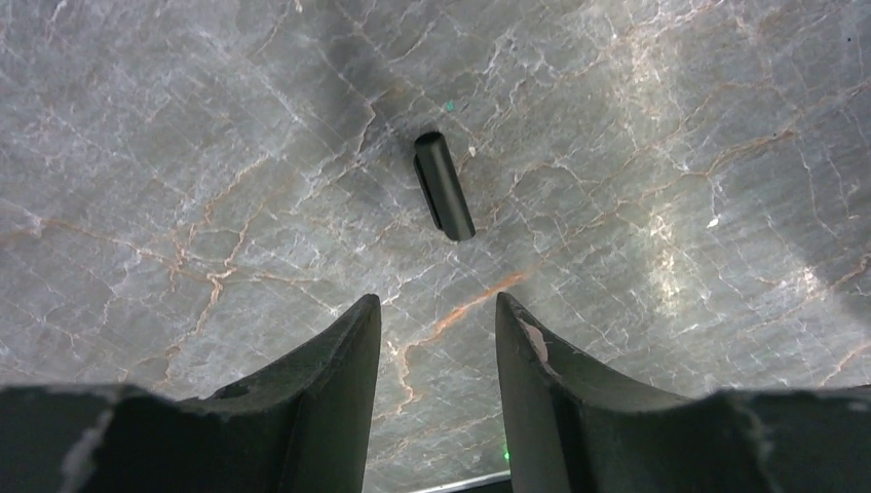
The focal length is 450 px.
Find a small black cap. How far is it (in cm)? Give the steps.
Pixel: (444, 186)
Opposite edges: (423, 133), (459, 241)
Apparent size = sqrt((459 - 423)^2 + (241 - 133)^2) = 114 px
True size: about 4.2 cm
Depth = focal length * true size / apparent size = 450 * 4.2 / 114 = 16.6 cm
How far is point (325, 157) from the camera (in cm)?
16.0
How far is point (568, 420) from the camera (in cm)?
6.0
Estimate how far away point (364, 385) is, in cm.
11.3
